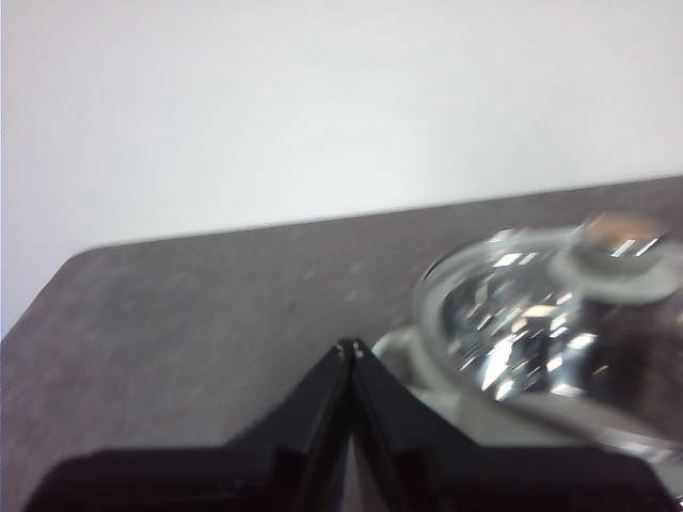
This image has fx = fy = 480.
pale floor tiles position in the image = no pale floor tiles in this image
